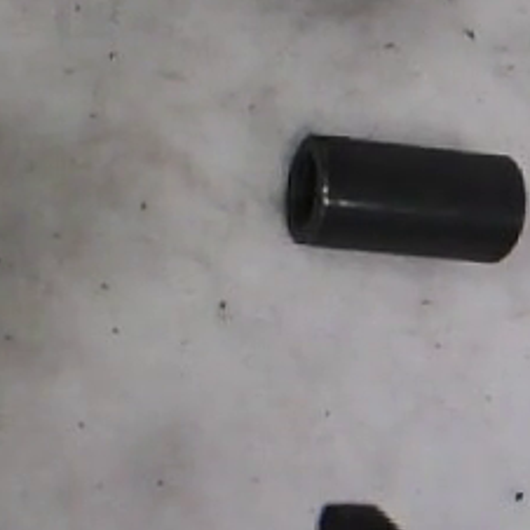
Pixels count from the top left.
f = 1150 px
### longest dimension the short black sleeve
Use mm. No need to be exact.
Approx. 37 millimeters

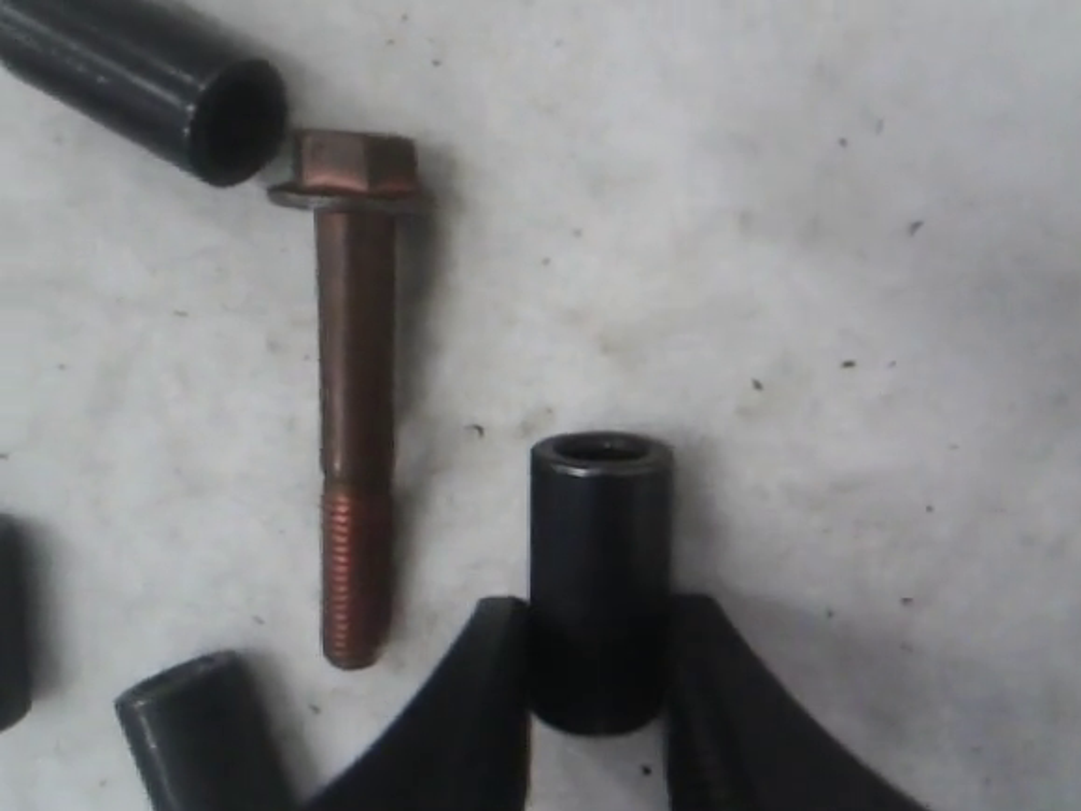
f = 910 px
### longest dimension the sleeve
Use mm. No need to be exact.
Approx. 36 millimeters

